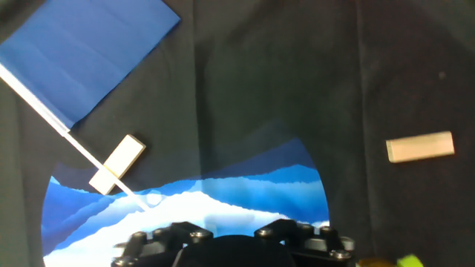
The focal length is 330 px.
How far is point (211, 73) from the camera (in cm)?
41.9
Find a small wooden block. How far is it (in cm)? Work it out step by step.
Pixel: (427, 145)
Endpoints: (387, 152), (452, 142)
Size in pixels = √((452 - 387)² + (152 - 142)²) = 66 px
Physical size ≈ 8.1 cm
Distance from the camera = focal length × physical size / size in pixels = 330 × 8.1 / 66 = 40.5 cm
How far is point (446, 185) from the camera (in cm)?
41.6
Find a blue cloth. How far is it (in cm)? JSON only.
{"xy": [84, 40], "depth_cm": 41.9}
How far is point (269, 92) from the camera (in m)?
0.42
